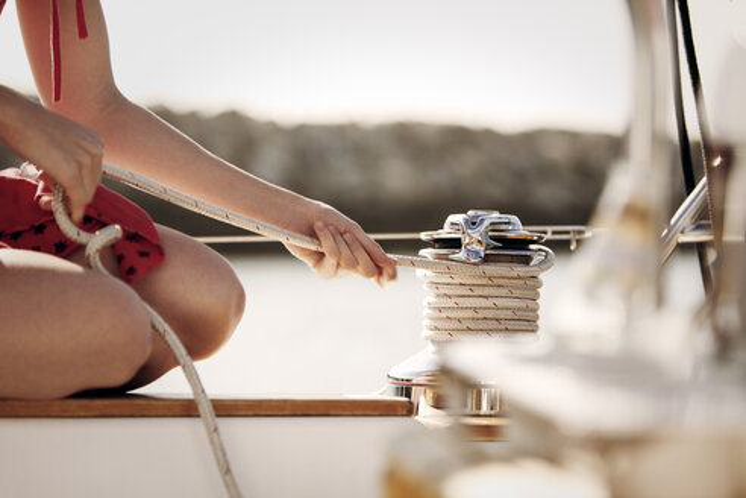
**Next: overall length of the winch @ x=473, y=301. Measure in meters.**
0.23

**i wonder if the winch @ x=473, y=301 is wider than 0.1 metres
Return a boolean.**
true

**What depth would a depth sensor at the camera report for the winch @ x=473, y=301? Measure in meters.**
1.52

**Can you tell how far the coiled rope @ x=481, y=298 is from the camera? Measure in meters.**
1.52

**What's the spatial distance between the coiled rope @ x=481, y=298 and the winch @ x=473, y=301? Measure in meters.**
0.01

